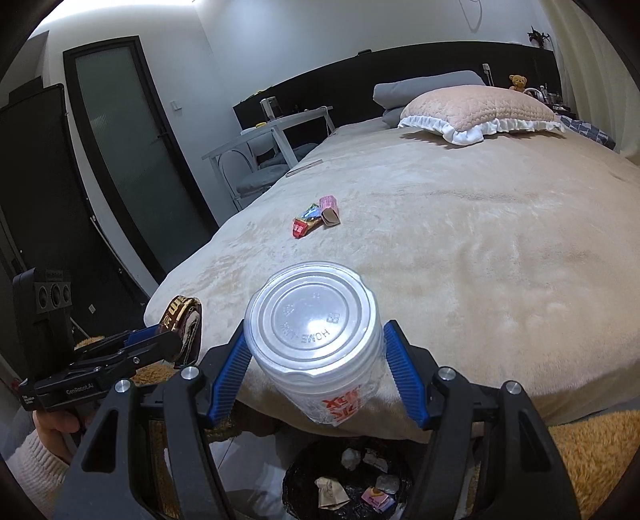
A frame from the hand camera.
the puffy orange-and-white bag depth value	Not in the image
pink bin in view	Nope
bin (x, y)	[298, 471]
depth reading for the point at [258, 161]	80.3 inches
